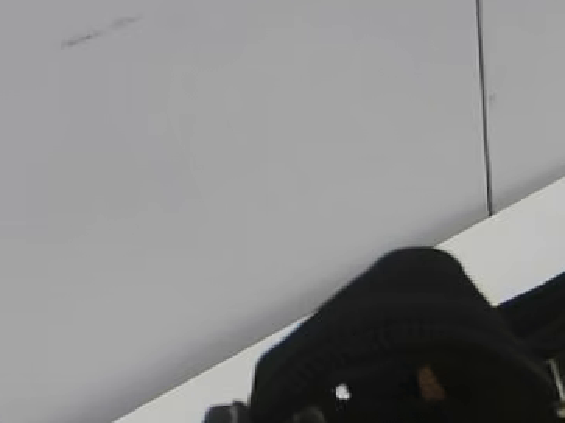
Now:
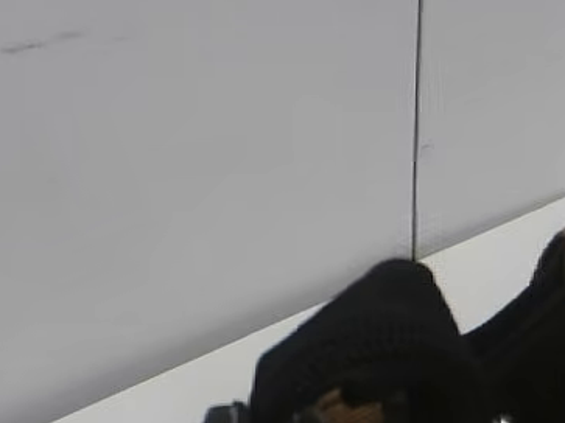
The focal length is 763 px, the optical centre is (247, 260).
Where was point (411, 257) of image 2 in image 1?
[487, 209]
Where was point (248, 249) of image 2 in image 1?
[319, 217]
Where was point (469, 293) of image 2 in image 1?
[552, 241]
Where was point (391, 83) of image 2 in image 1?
[452, 32]
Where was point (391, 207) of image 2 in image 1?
[462, 161]
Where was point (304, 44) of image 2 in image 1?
[359, 2]
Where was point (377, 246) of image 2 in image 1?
[451, 202]
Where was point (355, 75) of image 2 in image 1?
[414, 28]
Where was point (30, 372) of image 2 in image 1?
[118, 357]
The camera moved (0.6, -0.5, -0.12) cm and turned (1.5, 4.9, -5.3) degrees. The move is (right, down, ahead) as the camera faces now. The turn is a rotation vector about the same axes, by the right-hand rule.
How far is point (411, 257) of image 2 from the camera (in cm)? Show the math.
Same point in image 1: (487, 209)
Lens distortion: small
Corrected for the turn = (487, 209) rotated by (-1.5, -4.9, 5.3) degrees = (420, 249)
Shift in x = 420 - 411 = 9 px, too small to triangulate
Estimated depth: about 62.5 cm
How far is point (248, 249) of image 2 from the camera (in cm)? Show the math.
Same point in image 1: (319, 217)
Lens distortion: small
Corrected for the turn = (319, 217) rotated by (-1.5, -4.9, 5.3) degrees = (256, 241)
Shift in x = 256 - 248 = 8 px, too small to triangulate
Estimated depth: about 53.1 cm
